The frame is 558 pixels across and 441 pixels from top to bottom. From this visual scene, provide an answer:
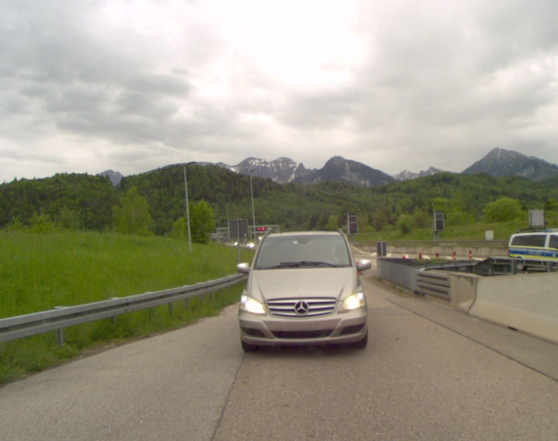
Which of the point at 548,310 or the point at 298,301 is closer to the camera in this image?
the point at 298,301

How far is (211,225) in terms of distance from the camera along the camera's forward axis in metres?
56.8

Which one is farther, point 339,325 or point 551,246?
point 551,246

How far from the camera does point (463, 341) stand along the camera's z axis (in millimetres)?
6886

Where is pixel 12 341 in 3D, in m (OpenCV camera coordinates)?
(-3.46, 1.61, 5.87)

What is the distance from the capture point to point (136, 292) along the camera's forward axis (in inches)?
526

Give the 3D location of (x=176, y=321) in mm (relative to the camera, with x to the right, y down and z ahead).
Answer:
(-2342, 2413, 10218)

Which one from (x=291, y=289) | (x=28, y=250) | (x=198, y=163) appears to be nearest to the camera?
(x=291, y=289)

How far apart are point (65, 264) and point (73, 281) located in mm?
1560

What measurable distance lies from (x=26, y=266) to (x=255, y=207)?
1579 inches

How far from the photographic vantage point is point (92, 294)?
11082 millimetres

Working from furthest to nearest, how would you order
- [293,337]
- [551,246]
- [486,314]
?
[551,246]
[486,314]
[293,337]

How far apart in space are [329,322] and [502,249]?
30153 mm

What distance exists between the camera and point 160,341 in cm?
825

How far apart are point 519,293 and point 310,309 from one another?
401 cm

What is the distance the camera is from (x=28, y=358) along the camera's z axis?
23.0 ft

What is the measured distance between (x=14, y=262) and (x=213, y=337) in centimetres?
776

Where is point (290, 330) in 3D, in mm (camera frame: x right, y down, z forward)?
(183, 1459, 5582)

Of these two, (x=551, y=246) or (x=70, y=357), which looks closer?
(x=70, y=357)

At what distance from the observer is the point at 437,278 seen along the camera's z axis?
11.0 meters

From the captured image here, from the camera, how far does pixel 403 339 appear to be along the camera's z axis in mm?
7220

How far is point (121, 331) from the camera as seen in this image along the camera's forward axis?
27.3ft

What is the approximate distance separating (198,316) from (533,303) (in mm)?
7474
